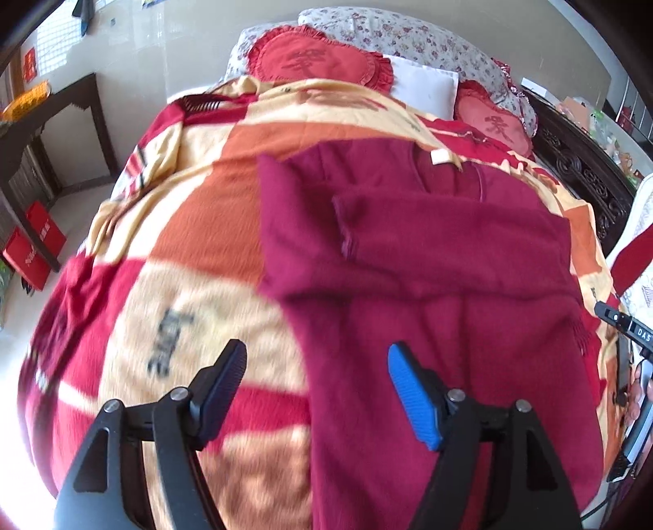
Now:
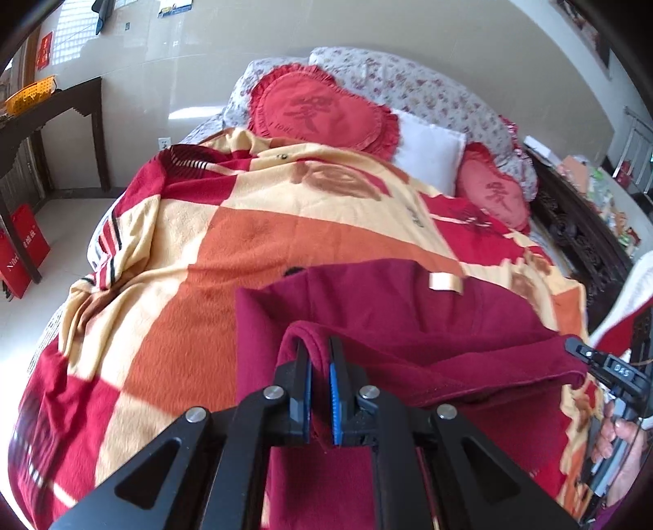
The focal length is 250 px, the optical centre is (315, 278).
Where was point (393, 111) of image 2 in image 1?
[384, 56]
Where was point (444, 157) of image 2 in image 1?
[439, 94]
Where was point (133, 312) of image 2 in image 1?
[161, 203]
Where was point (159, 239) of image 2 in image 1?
[184, 153]
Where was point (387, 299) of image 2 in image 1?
[393, 169]
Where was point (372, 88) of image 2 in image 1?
[361, 38]
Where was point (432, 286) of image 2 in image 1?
[432, 162]
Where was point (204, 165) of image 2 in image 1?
[217, 103]
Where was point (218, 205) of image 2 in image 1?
[234, 124]
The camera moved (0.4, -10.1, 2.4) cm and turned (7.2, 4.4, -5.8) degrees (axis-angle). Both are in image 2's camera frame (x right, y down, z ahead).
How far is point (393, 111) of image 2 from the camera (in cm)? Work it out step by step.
Same point in image 1: (384, 56)
Lens distortion: too large to triangulate
Depth by eye ≈ 61.6 cm
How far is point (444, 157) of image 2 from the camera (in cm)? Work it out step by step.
Same point in image 1: (439, 94)
Lens distortion: too large to triangulate
Depth by eye ≈ 64.7 cm
